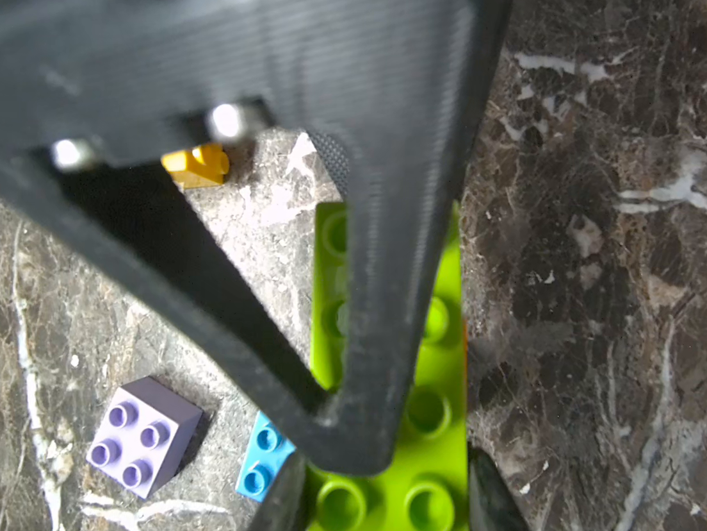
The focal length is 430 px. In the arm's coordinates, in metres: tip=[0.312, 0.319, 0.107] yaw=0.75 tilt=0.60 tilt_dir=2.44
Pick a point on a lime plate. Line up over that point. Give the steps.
Lime plate: at (385, 501)
Where the gripper would land: (382, 471)
Gap right in the picture ≈ 0.001 m
Gap up in the picture ≈ 0.000 m
Picture right, in the arm's axes = (cos(yaw), sin(yaw)) = (cos(0.75), sin(0.75)) = (0.732, 0.682)
Picture up, in the arm's axes = (-sin(yaw), cos(yaw)) = (-0.682, 0.732)
Move = gap right * picture right + gap up * picture up = 0.001 * (0.732, 0.682) + 0.000 * (-0.682, 0.732) = (0.001, 0.001) m
Goal = tip + move = (0.312, 0.319) + (0.001, 0.001) = (0.313, 0.320) m
Length of the move = sqrt(0.001^2 + 0.001^2) = 0.001 m
Lined up already (within 0.02 m)? 0.001 < 0.02, so yes
